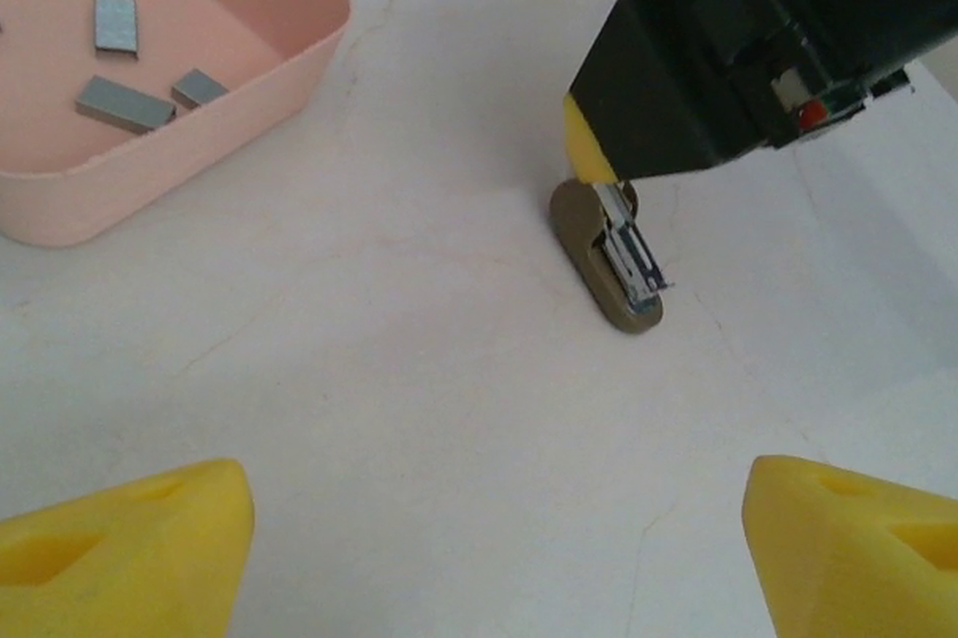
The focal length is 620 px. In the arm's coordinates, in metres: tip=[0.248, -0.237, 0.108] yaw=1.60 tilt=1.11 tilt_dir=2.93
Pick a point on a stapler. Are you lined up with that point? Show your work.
Stapler: pixel (615, 255)
Where the gripper would land if lowered straight down: (347, 576)
Offset right in the image ~ 0.086 m
Offset up in the image ~ 0.115 m
Image right, in the arm's axes = (cos(yaw), sin(yaw)) = (cos(1.60), sin(1.60)) = (-0.029, 1.000)
Image up, in the arm's axes = (-sin(yaw), cos(yaw)) = (-1.000, -0.029)
Move = offset right * image right + offset up * image up = 0.086 * (-0.029, 1.000) + 0.115 * (-1.000, -0.029) = (-0.117, 0.083) m
New position = tip + move = (0.248, -0.237) + (-0.117, 0.083) = (0.131, -0.154) m
Length of the move = sqrt((-0.117)**2 + 0.083**2) = 0.143 m
Lined up (within 0.02 m)? 0.143 >= 0.02, so no
